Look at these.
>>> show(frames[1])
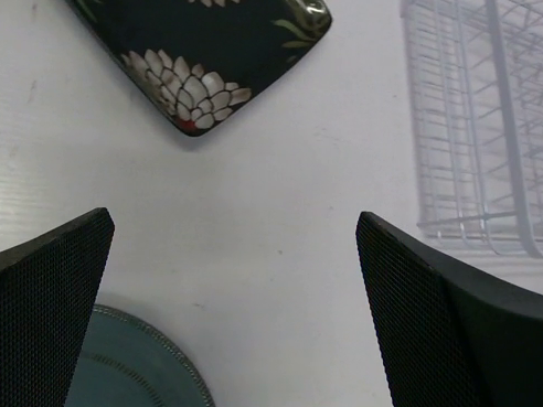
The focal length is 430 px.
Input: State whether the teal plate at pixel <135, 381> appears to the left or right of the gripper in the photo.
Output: Left
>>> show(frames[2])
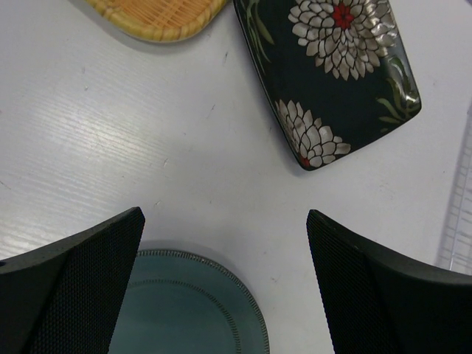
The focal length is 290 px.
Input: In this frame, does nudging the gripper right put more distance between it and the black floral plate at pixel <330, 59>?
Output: No
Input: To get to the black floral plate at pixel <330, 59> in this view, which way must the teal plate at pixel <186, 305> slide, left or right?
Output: Right
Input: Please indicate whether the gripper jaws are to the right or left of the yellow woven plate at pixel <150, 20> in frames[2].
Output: Right
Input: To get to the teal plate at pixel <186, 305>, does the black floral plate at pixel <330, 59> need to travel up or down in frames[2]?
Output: Down
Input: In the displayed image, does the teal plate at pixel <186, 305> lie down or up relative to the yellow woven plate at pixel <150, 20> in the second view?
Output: Down
